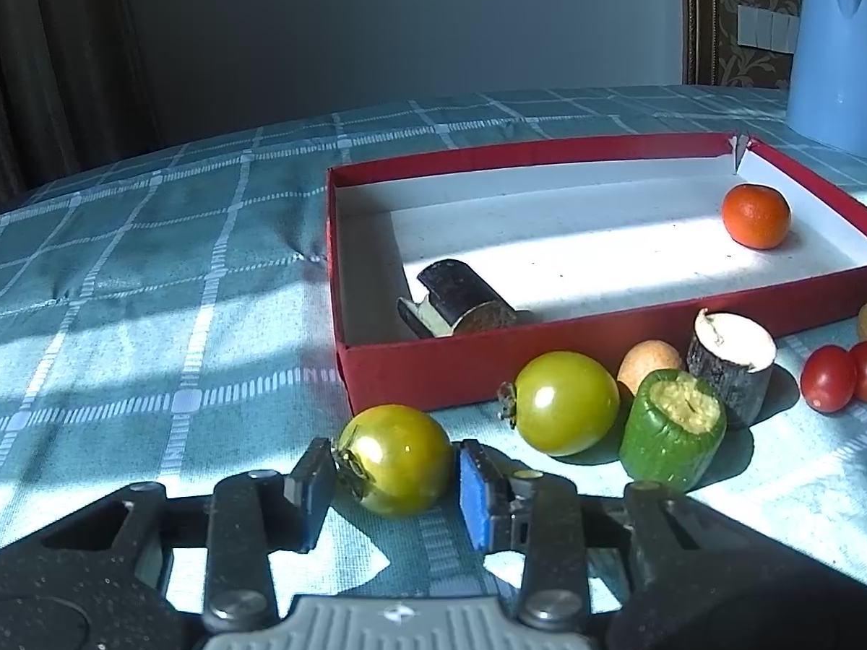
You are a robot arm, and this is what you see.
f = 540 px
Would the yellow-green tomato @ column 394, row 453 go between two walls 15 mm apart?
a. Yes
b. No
b. No
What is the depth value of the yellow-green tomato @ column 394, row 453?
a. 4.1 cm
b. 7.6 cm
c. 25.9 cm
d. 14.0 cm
d. 14.0 cm
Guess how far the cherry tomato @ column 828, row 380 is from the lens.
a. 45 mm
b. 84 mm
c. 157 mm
c. 157 mm
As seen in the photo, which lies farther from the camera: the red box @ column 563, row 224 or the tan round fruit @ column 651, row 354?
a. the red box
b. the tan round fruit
a. the red box
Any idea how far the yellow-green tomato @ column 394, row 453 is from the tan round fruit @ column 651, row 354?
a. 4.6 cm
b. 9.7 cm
b. 9.7 cm
